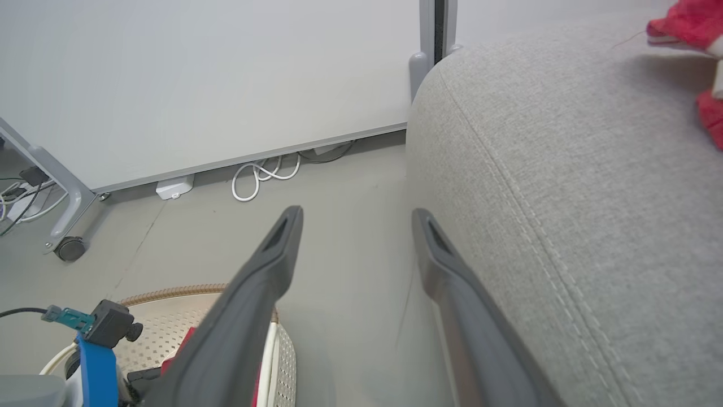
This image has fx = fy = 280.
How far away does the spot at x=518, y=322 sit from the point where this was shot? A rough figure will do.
14 centimeters or so.
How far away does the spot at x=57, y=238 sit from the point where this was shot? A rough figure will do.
65 centimeters or so.
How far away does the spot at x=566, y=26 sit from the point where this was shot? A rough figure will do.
28 centimeters or so.
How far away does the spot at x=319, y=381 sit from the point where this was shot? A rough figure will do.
42 centimeters or so.
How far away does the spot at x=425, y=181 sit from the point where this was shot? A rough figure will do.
28 centimeters or so.
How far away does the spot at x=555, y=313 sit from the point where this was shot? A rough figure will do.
12 centimeters or so.
